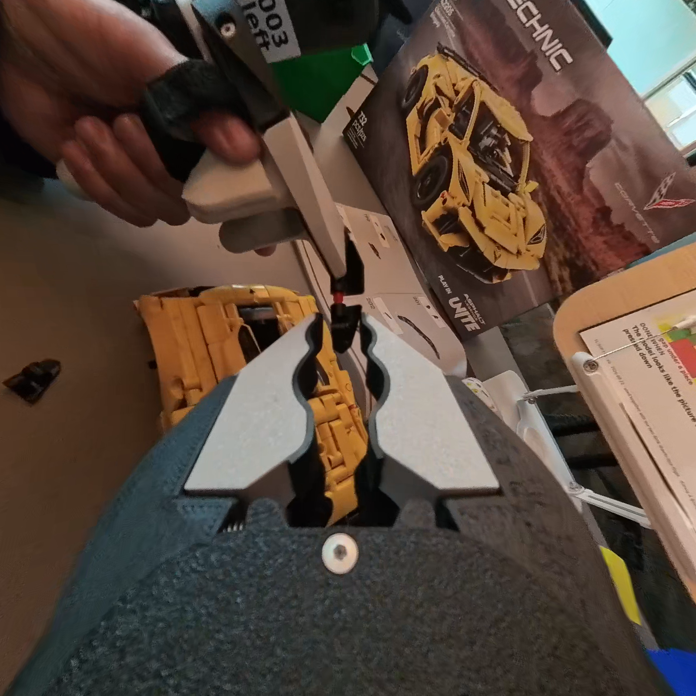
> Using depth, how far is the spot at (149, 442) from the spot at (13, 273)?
12.1 centimeters.
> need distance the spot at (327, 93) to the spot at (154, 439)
47.6 centimeters.
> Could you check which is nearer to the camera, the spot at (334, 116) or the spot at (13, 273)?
The spot at (13, 273).
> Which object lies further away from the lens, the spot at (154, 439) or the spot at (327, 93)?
The spot at (327, 93).
